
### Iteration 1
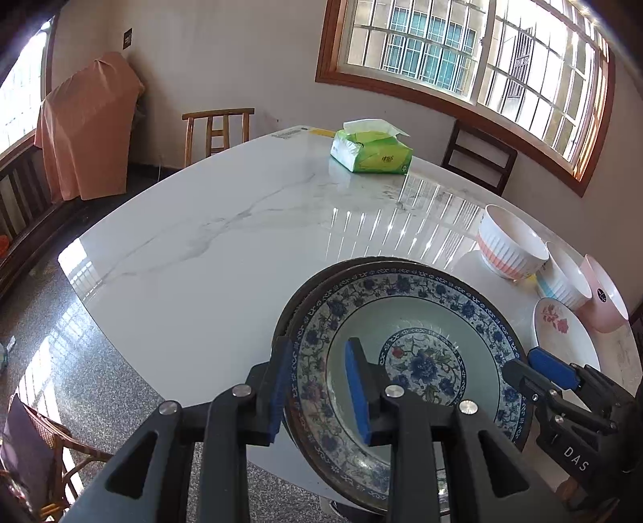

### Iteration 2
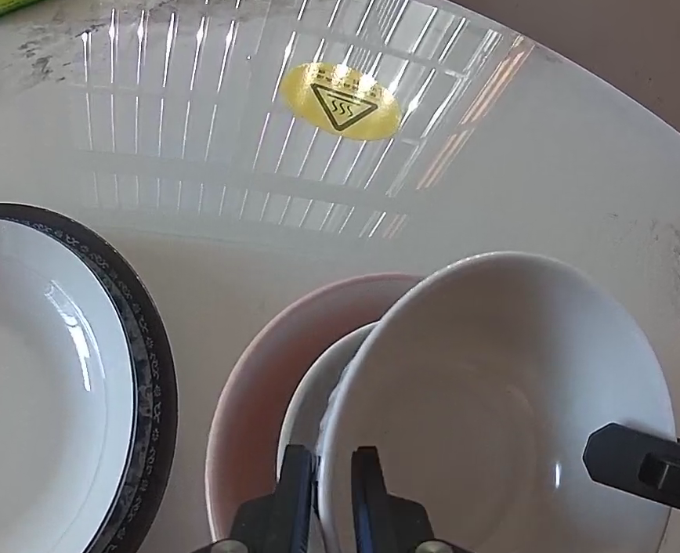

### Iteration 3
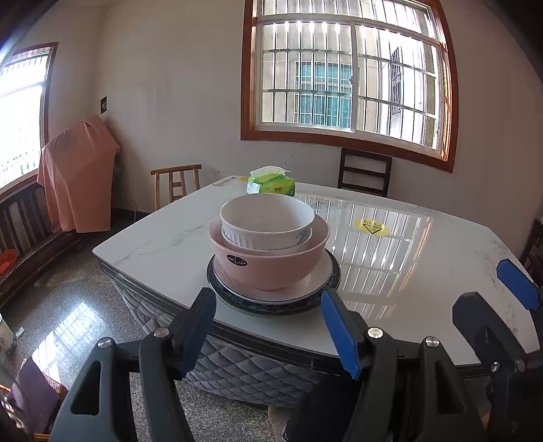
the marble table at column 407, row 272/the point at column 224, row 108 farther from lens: point at column 224, row 108
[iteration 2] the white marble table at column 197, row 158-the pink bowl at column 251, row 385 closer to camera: pink bowl
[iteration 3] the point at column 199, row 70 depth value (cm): 118.6
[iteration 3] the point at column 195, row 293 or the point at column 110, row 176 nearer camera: point at column 195, row 293
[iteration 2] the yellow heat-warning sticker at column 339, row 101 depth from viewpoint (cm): 36.6
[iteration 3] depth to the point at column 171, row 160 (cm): 162.7
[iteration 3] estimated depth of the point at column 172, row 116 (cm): 143.0
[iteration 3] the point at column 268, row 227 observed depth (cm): 29.3
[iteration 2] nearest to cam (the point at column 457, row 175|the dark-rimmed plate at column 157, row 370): dark-rimmed plate at column 157, row 370
